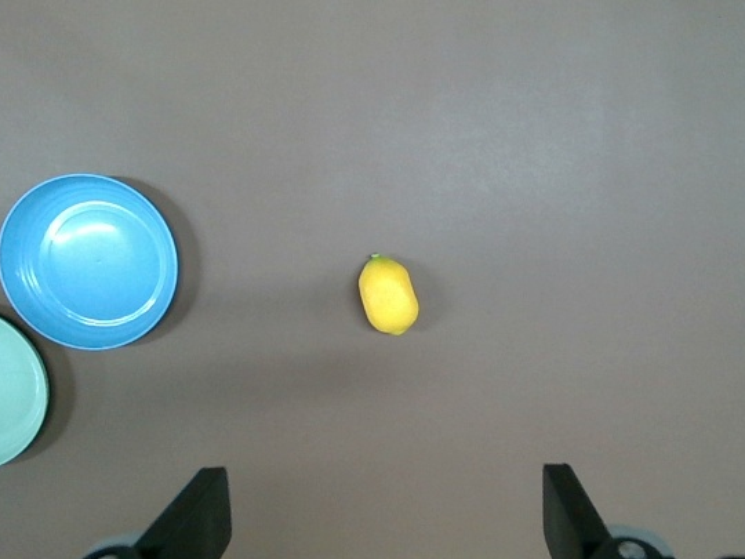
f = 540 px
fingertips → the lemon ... 41.0 cm
